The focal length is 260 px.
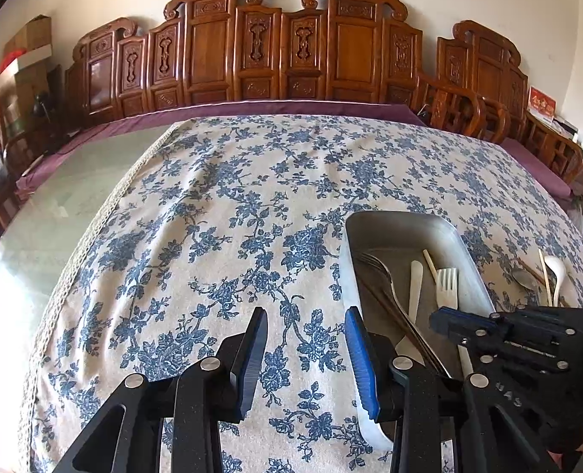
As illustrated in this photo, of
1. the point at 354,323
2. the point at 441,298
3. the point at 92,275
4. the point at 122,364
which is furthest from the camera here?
the point at 92,275

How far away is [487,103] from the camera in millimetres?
674

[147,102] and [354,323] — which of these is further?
[147,102]

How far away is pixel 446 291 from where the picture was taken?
0.728ft

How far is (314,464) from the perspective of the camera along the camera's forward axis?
0.13 meters

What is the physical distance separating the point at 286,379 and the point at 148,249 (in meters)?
0.22

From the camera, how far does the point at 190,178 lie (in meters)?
0.38

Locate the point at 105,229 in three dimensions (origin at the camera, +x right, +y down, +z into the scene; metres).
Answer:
(-0.271, -0.014, 0.309)

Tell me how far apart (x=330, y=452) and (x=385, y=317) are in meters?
0.13

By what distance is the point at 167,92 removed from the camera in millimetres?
1101

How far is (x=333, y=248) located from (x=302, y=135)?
0.31 metres

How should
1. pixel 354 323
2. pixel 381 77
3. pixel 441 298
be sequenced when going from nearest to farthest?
pixel 354 323 → pixel 441 298 → pixel 381 77

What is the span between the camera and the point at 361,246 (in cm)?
27.2

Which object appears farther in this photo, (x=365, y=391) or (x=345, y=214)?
(x=345, y=214)

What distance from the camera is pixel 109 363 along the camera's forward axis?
17.8 cm

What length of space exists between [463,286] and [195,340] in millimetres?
256

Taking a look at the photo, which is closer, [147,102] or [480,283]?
[480,283]

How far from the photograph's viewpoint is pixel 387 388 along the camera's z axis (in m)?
0.07

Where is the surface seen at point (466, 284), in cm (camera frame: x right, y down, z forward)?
(16.7, 4.4, 20.5)

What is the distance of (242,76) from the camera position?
1.08m

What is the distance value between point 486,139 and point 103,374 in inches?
45.54

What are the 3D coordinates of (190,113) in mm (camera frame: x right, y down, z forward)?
(-455, -548, 1012)

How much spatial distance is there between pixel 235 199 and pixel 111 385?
27.3cm
